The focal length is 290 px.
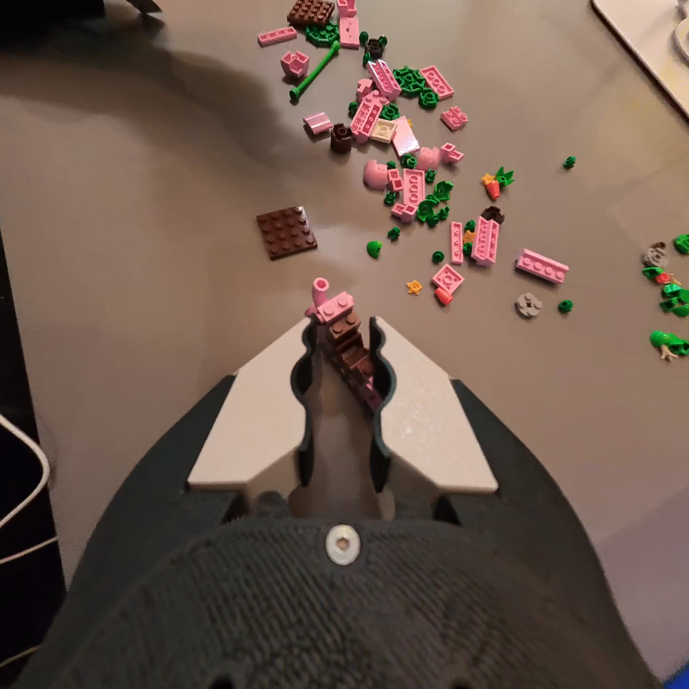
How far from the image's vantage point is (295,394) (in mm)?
89

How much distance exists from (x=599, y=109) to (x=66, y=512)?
477mm

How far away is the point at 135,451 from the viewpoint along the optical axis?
15.1cm

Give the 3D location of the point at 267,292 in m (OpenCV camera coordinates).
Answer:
(-0.048, -0.033, 0.182)

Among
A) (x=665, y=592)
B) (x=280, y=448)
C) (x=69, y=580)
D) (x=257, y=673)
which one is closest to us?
(x=257, y=673)

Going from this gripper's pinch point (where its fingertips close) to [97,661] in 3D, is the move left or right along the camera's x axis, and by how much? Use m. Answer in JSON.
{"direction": "left", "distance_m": 0.033}

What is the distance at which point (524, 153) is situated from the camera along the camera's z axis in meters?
0.233

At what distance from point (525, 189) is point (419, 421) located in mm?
235

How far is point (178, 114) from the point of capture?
0.685 ft

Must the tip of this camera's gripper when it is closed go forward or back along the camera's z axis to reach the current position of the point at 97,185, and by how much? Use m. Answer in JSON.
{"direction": "forward", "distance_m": 0.035}

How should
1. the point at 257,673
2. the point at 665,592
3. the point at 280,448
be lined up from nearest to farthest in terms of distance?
the point at 257,673, the point at 280,448, the point at 665,592

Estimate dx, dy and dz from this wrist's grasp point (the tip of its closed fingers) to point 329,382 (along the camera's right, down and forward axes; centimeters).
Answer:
(-0.9, 3.7, 1.8)

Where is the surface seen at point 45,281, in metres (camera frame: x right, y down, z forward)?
(-0.175, -0.037, 0.169)

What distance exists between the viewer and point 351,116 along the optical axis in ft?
0.739

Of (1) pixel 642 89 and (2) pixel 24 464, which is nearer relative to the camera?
(2) pixel 24 464

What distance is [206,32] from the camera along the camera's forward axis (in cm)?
23.2

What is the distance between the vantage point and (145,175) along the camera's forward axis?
0.635 ft

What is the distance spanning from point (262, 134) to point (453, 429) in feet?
0.787

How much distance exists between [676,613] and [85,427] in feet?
1.086

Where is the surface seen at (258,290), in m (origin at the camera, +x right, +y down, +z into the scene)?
(-0.054, -0.034, 0.181)

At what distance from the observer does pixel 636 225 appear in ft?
0.738

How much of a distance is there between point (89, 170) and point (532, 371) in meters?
0.317

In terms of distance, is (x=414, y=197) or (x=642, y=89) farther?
(x=642, y=89)

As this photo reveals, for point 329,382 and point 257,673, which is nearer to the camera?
point 257,673

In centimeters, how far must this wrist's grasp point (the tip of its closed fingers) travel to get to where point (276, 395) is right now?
7.6

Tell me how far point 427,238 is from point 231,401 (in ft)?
0.578

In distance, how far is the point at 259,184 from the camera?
20.1cm
